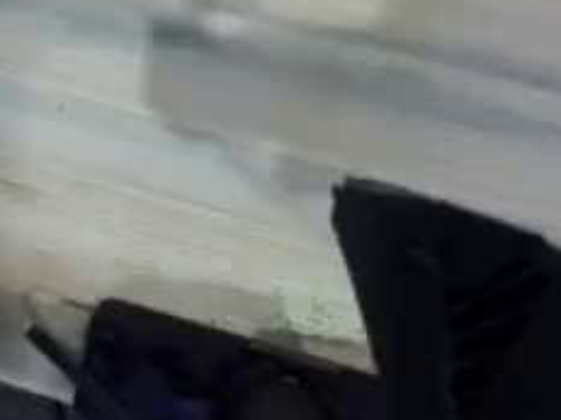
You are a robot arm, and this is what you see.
The direct distance between the surface at (168, 360) and the surface at (360, 336) works out to 0.093m.
Looking through the camera, the surface at (367, 168) is about 0.411m away.
The 3D distance between the surface at (367, 168) and the surface at (312, 171) comes to 0.025m.
In this image, the depth of the surface at (180, 149) is roughly 0.412m.
The depth of the surface at (258, 214) is 0.423m.
